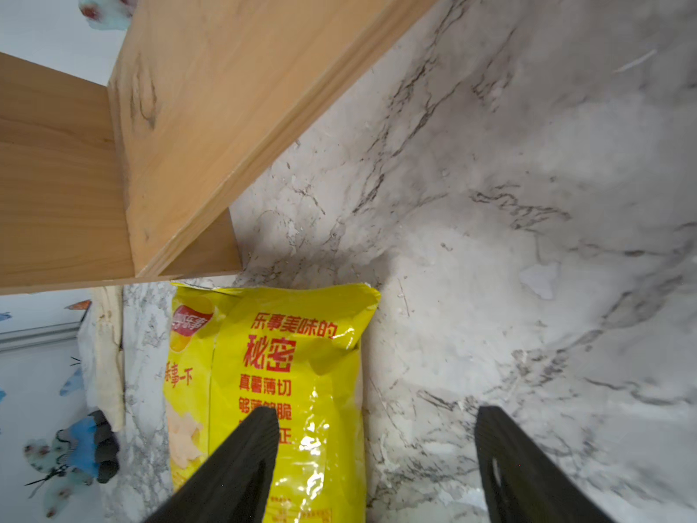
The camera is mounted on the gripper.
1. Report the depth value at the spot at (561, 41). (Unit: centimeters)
The camera is 11.4 cm from the spot at (561, 41).
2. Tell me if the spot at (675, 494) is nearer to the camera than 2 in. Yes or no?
no
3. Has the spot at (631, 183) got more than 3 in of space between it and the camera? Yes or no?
yes
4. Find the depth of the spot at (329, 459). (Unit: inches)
5.9 in or so.
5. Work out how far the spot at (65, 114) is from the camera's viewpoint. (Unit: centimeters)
21.8 cm.
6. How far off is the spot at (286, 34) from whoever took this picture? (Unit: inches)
4.3 in from the camera.
